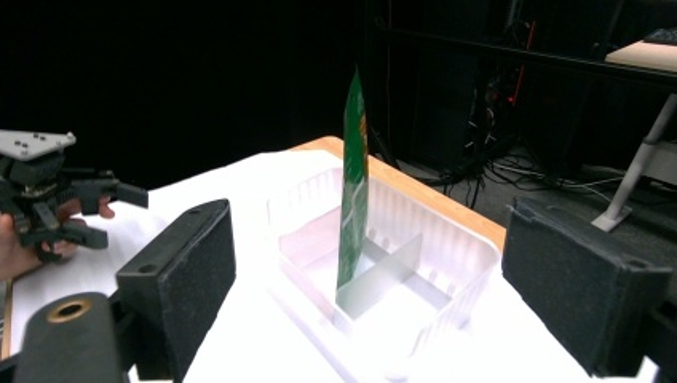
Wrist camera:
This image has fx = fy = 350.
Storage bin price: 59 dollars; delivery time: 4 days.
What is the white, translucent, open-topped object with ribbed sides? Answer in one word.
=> Basket
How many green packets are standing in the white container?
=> There is one green packet.
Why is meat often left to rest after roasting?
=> So it keeps its juices
How far is the point at [647, 227] located from the inner divider located at [384, 270]? Give it in cm. Tell me briefly.
=> Around 178.1 cm.
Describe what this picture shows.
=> A thin green packet stands upright in a divided white plastic basket on a white-covered table, with dark gripper jaws in the foreground and another gripper held by a hand at the left.
Do you think the point at [409, 310] or the point at [438, 24] is closer to the camera? Tell me briefly.
=> Going with the point at [409, 310].
Tell me the distance from the viewpoint to the inner divider located at [384, 270]. Give it in cm. Tell me briefly.
=> 36.5 cm or so.
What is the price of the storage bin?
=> 59 dollars
